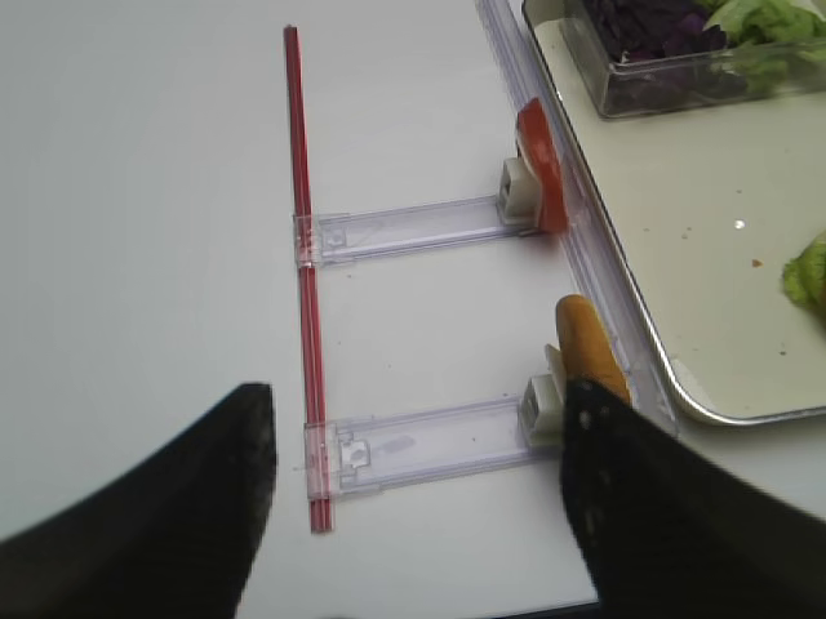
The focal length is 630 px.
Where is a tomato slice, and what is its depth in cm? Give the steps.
Location: (532, 125)
Edge pixels: (528, 103), (556, 232)
Size in pixels = sqrt((556 - 528)^2 + (232 - 103)^2) = 132 px
Real size ≈ 8.0 cm
Distance = focal length * real size / size in pixels = 630 * 8.0 / 132 = 38.2 cm
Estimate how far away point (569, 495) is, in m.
0.114
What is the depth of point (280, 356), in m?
0.362
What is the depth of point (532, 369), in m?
0.351
